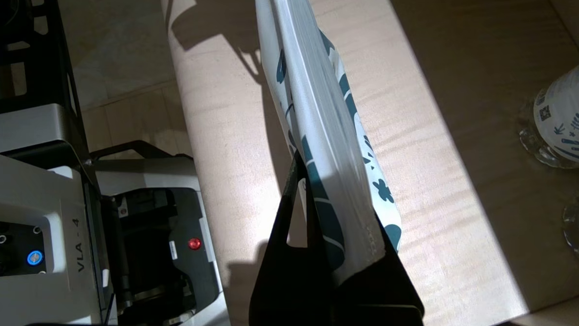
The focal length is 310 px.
What is the depth value of the spot at (275, 144)?
(A) 9.9 in
(B) 5.7 in
(A)
Pick the nearer of the spot at (499, 252) and the spot at (443, 85).
(A) the spot at (499, 252)
(B) the spot at (443, 85)
(A)
how about the spot at (209, 211), is it farther than 5.8 in from the camera
(A) Yes
(B) No
(A)
Report the depth value at the spot at (179, 194).
(A) 29.6 in
(B) 16.2 in
(C) 54.2 in
(A)
Which has the larger distance to the camera, the spot at (61, 260) or the spot at (135, 231)?
(A) the spot at (61, 260)
(B) the spot at (135, 231)
(B)
